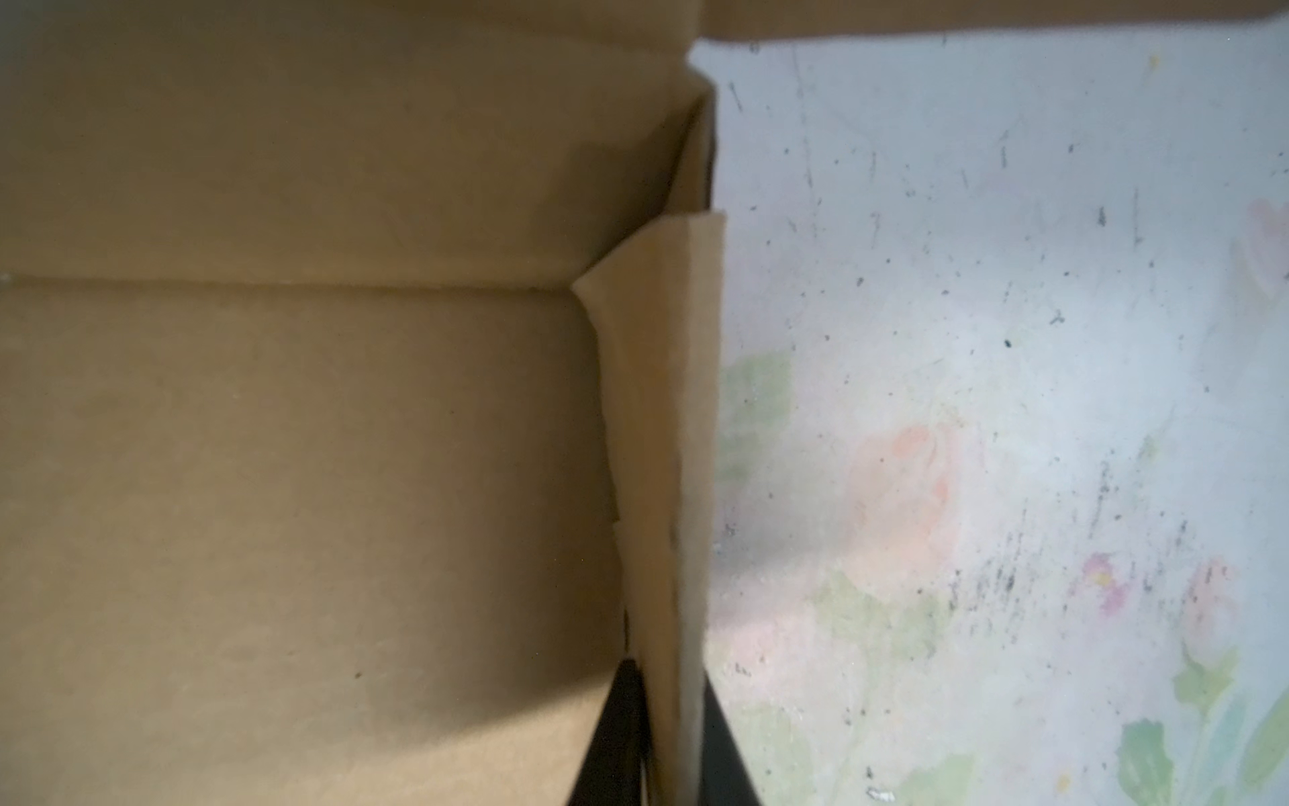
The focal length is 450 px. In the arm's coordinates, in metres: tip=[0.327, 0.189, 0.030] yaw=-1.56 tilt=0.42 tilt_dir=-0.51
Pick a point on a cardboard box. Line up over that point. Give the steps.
Cardboard box: pixel (356, 457)
Where the gripper would land: (650, 682)
Error right in the image: about -0.057 m
Error up in the image: about 0.045 m
Image right, in the arm's axes = (cos(yaw), sin(yaw)) = (cos(-1.56), sin(-1.56)) = (0.011, -1.000)
Image up, in the arm's axes = (-sin(yaw), cos(yaw)) = (1.000, 0.011)
Move = error right * image right + error up * image up = -0.057 * (0.011, -1.000) + 0.045 * (1.000, 0.011) = (0.044, 0.057) m
Target = tip + move = (0.327, 0.189) + (0.044, 0.057) = (0.371, 0.246) m
Length of the move = sqrt(0.044^2 + 0.057^2) = 0.072 m
Already lined up (within 0.02 m)? 0.072 >= 0.02, so no
